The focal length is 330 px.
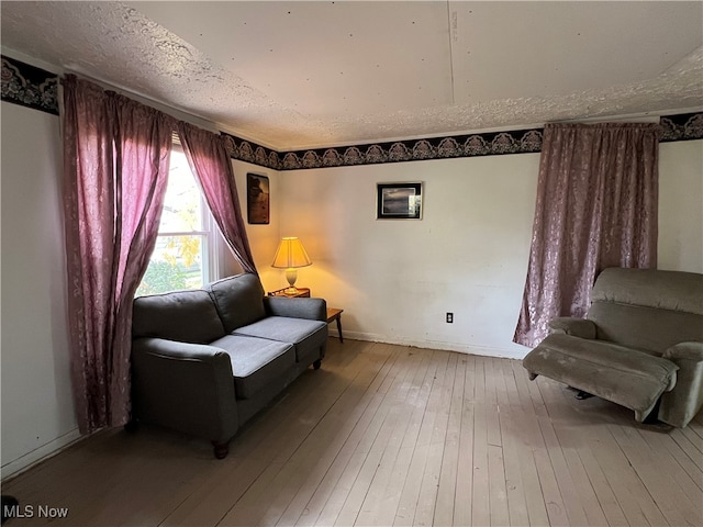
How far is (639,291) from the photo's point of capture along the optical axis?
261 centimetres

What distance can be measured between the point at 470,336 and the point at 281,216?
258cm

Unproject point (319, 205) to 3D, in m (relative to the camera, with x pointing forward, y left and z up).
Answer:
(3.93, 0.38, 0.68)

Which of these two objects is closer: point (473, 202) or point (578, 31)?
point (578, 31)

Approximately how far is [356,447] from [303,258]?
6.66 ft

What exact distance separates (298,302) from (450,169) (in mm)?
2029

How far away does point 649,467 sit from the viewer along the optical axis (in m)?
1.82

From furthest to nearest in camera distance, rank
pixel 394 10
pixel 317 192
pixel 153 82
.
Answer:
pixel 317 192 > pixel 153 82 > pixel 394 10

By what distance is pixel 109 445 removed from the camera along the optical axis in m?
2.02

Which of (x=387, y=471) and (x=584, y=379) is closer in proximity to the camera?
(x=387, y=471)

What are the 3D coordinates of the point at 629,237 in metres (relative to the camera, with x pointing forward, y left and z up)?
(2.80, -2.34, 0.22)

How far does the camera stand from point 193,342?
236 cm

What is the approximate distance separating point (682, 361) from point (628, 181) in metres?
1.52

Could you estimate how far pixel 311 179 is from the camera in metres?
3.94

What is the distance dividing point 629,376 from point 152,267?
3347 mm

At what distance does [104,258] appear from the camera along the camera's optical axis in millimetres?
2027

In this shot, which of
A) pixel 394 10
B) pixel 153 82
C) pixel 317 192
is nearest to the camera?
pixel 394 10

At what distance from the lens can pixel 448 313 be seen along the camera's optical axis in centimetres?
353

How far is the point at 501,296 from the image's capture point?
3.32m

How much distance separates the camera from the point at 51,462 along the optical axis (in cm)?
186

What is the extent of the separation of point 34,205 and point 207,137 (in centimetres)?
134

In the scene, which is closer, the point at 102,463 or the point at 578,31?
the point at 578,31

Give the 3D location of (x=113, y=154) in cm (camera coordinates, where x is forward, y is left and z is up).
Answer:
(207, 148, 68)
